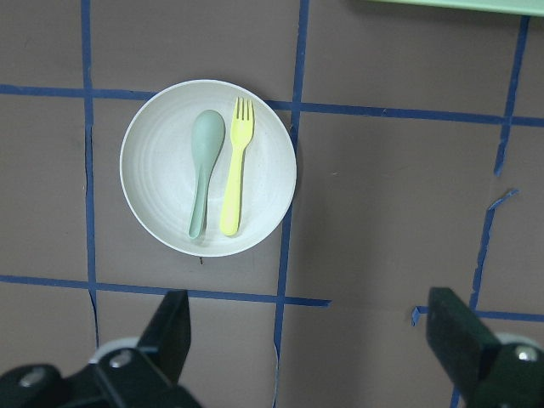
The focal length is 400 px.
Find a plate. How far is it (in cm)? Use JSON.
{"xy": [155, 161], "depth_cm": 45.6}
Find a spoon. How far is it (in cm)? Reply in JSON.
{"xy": [208, 127], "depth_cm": 44.3}
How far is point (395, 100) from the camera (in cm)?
44.1
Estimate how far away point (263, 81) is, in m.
0.442
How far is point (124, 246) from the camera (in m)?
0.486
